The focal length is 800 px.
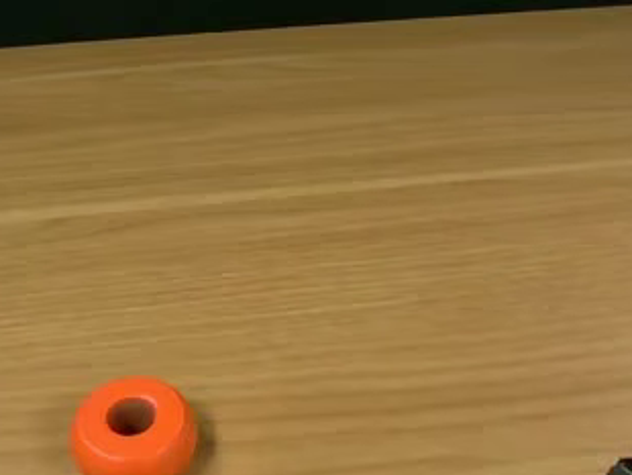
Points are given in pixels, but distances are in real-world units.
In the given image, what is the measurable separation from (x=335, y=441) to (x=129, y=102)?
293 mm

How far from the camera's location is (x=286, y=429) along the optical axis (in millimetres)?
294

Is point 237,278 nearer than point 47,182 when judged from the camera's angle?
Yes

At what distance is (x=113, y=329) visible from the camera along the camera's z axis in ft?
1.08

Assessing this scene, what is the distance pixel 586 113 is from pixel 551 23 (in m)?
0.15

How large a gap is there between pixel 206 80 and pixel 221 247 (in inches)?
7.51

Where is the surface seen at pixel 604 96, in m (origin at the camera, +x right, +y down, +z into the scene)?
(0.183, -0.091, 0.532)

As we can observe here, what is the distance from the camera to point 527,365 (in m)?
0.33

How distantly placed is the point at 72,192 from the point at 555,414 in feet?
0.85

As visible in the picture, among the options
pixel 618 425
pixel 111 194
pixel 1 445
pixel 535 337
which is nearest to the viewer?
pixel 1 445

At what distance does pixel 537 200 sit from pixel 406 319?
12.5 cm

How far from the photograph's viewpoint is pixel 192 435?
0.27 meters

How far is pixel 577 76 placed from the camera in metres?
0.56

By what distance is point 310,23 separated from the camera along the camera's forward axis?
0.70m

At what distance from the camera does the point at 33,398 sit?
0.972ft

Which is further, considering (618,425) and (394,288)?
(394,288)

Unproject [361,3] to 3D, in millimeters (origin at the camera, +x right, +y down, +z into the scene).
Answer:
(39, -205, 697)

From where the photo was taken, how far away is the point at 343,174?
0.44m

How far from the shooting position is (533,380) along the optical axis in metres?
0.32

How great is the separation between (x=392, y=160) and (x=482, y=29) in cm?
21.5

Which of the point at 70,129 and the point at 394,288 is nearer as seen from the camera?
the point at 394,288

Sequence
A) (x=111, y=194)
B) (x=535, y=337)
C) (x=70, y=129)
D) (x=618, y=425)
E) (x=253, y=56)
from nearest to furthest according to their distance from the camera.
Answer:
(x=618, y=425) → (x=535, y=337) → (x=111, y=194) → (x=70, y=129) → (x=253, y=56)

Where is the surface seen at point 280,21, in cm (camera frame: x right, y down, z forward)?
(-3.2, -18.9, 69.0)
